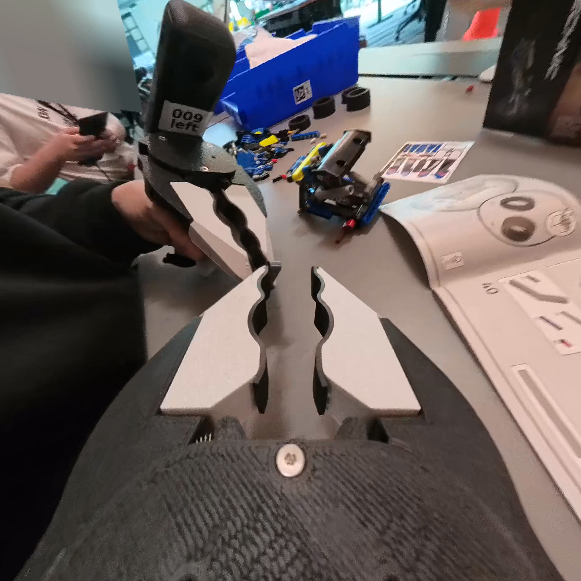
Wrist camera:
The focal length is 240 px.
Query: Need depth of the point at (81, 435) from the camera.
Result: 15.6 cm
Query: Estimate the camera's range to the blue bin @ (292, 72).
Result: 48.4 cm
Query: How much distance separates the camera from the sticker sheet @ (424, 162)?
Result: 28.8 cm
